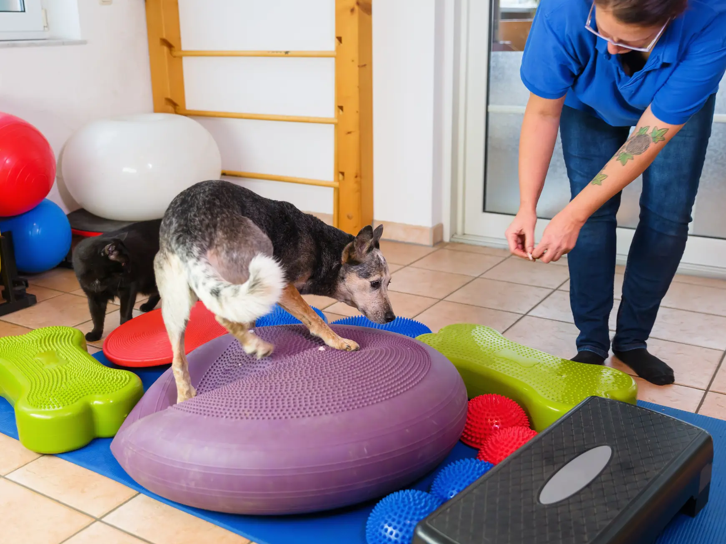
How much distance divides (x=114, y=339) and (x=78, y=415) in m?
0.61

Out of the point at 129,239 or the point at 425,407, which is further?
the point at 129,239

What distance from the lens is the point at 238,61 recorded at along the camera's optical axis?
4130mm

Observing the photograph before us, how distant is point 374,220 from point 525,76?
2.17 meters

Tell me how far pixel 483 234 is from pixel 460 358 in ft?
6.32

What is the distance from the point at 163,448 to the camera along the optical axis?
62.3 inches

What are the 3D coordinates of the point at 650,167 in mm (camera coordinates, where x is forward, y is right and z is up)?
(2133, 871, 316)

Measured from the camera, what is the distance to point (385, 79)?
3752mm

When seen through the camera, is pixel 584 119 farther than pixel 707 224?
No

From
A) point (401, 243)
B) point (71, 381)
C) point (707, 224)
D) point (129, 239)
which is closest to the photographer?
point (71, 381)

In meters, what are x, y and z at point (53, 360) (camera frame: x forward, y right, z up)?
(2.11, -0.95, -0.27)

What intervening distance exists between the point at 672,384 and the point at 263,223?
140cm

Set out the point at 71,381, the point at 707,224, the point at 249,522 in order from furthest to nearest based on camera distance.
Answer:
the point at 707,224 → the point at 71,381 → the point at 249,522

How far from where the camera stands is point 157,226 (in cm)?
279

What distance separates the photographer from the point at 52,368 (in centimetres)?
205

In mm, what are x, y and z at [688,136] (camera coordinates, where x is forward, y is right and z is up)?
(2023, 935, 388)

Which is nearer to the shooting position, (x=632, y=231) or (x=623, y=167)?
(x=623, y=167)

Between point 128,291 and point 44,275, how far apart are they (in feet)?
3.32

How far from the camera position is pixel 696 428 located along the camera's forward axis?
156 cm

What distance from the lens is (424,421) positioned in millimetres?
1633

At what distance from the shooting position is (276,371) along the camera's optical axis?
1804mm

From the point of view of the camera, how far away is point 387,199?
13.0 feet

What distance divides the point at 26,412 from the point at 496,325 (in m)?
1.72
